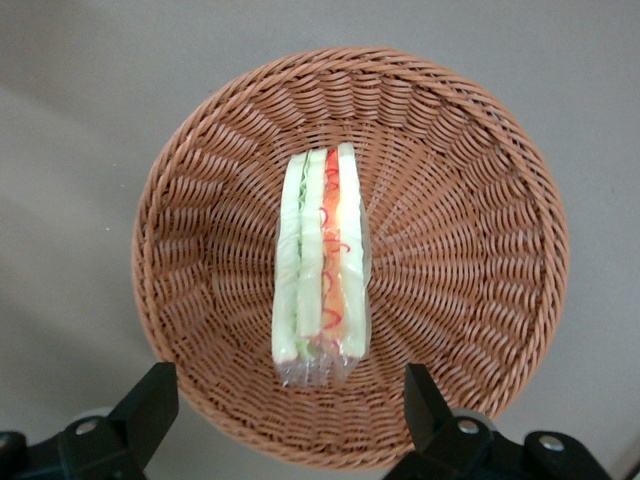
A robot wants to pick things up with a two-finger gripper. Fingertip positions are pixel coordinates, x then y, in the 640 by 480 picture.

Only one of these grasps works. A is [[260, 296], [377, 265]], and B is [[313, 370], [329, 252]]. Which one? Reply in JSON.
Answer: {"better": "A", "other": "slips"}

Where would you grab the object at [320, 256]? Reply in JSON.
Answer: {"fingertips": [[257, 285], [384, 273]]}

